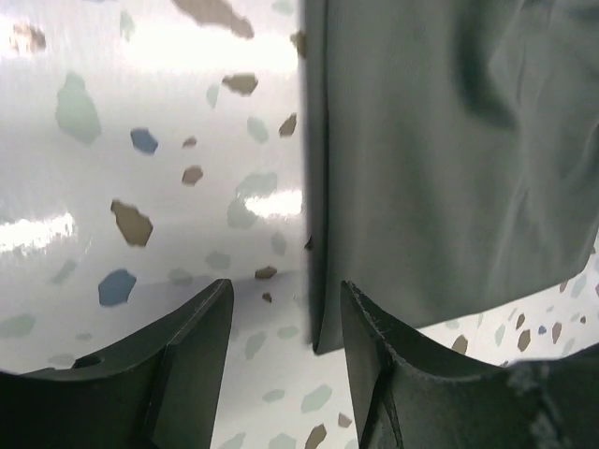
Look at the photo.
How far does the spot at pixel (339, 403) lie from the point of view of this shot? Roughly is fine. Looks like 21 centimetres.
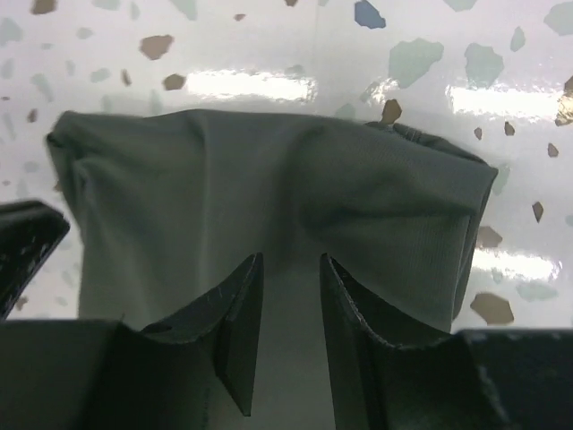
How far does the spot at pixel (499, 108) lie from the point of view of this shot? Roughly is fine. Looks like 15 centimetres.
